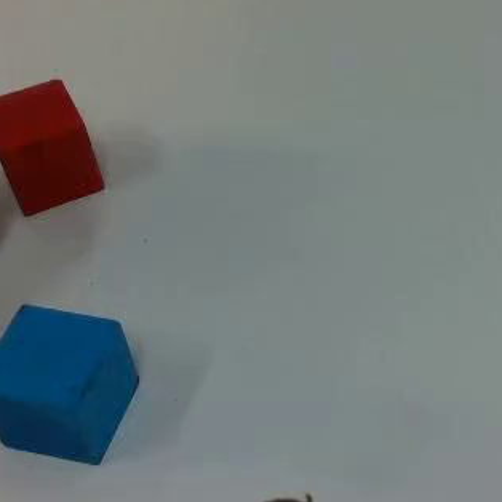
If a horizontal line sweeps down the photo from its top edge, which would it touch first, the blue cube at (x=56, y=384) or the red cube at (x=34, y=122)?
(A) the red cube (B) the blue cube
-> (A) the red cube
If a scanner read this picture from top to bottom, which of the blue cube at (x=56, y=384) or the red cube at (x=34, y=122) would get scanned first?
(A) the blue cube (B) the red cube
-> (B) the red cube
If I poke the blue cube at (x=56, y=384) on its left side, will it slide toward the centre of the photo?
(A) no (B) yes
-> (B) yes
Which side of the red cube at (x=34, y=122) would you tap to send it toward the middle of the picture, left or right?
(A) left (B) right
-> (A) left
